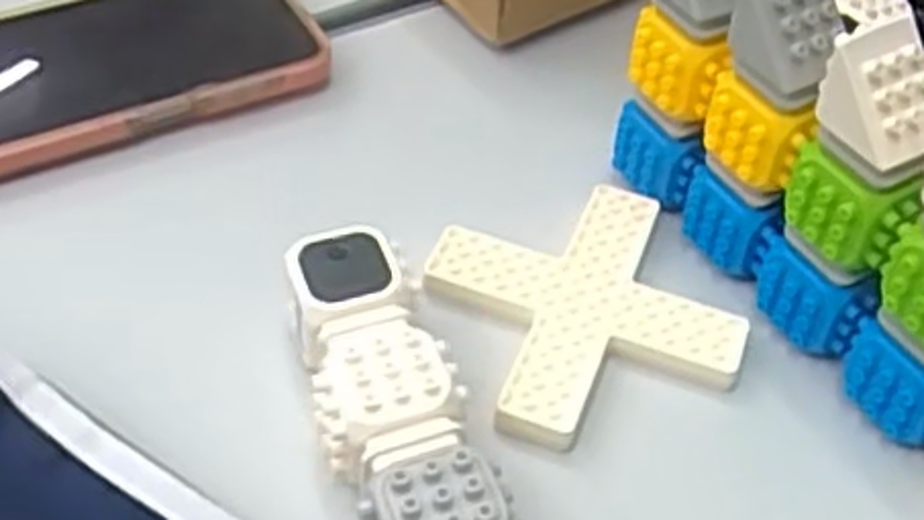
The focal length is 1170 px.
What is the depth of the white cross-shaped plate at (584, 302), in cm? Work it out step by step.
Edges: (495, 419), (749, 322)
Physical span ≈ 8.7 cm
Apparent span = √((749 - 495)² + (419 - 322)²) = 272 px
Distance = focal length × physical span / apparent span = 1170 × 8.7 / 272 = 37.4 cm
